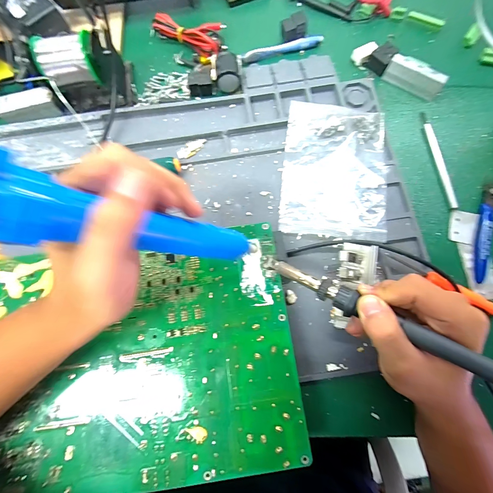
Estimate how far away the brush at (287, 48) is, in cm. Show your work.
Edges: (240, 59), (323, 39)
Physical span across the line of sight ≈ 11.8 cm
Span in pixels = √((323 - 240)² + (59 - 39)²) = 85 px
Focal length ≈ 250 px
Distance = focal length · physical span / span in pixels = 250 · 11.8 / 85 = 34.7 cm
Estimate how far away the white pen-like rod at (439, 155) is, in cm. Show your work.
Edges: (422, 112), (455, 210)
Physical span across the line of sight ≈ 12.6 cm
Span in pixels = √((455 - 422)² + (210 - 112)²) = 103 px
Distance = focal length · physical span / span in pixels = 250 · 12.6 / 103 = 30.6 cm
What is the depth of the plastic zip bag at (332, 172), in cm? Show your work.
Edges: (332, 104), (332, 237)
Physical span across the line of sight ≈ 16.0 cm
Span in pixels = 237 - 104 = 133 px
Distance = focal length · physical span / span in pixels = 250 · 16.0 / 133 = 30.1 cm
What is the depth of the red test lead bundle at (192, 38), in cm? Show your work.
Edges: (153, 29), (220, 41)
Physical span across the line of sight ≈ 9.5 cm
Span in pixels = √((220 - 153)² + (41 - 29)²) = 68 px
Distance = focal length · physical span / span in pixels = 250 · 9.5 / 68 = 34.9 cm
